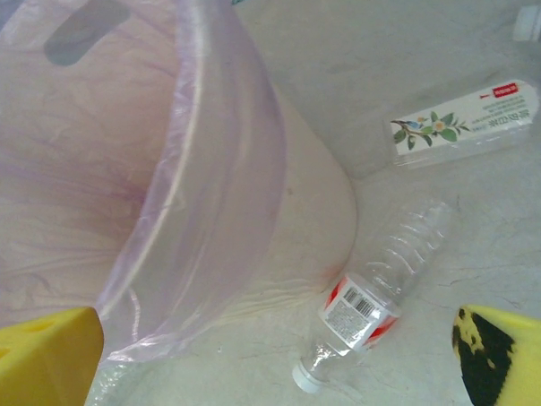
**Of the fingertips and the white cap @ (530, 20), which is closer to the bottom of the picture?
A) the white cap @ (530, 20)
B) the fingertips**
B

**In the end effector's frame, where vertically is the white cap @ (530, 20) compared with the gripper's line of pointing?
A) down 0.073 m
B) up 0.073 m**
B

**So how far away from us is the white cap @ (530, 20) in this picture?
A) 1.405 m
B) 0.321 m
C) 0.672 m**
B

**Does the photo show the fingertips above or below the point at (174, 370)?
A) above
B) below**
A

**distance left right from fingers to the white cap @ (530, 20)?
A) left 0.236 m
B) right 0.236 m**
B

